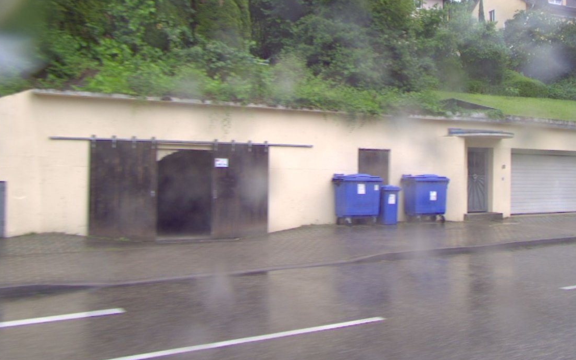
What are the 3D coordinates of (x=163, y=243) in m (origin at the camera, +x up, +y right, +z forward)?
(-1.15, -2.35, 9.90)

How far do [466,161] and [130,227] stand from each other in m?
10.8

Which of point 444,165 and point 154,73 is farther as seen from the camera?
point 444,165

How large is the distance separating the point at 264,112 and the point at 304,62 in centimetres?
362

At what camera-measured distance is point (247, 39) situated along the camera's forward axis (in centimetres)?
1634

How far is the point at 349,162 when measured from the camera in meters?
14.4

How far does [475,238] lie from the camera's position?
11.5 m

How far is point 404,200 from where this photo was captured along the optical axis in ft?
48.2

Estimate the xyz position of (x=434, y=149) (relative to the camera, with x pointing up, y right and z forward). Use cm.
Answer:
(90, 447, 1544)

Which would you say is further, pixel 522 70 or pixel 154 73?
pixel 522 70

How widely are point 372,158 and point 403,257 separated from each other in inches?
201

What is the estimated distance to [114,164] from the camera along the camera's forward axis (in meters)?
12.0

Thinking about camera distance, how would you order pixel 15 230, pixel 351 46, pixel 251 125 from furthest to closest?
pixel 351 46 → pixel 251 125 → pixel 15 230

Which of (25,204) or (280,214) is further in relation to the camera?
(280,214)

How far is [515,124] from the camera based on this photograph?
1677 cm

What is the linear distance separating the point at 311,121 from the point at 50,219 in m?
6.74

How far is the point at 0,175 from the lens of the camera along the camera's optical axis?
10655 mm

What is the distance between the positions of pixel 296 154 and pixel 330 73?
344 cm

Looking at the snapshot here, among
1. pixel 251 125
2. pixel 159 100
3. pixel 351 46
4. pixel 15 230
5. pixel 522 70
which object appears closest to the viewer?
pixel 15 230

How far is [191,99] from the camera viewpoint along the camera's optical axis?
12.6m

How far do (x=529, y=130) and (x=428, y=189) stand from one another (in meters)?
5.27

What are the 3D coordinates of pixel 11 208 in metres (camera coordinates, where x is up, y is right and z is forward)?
(-0.55, -5.73, 10.90)

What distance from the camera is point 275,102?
13.2 metres
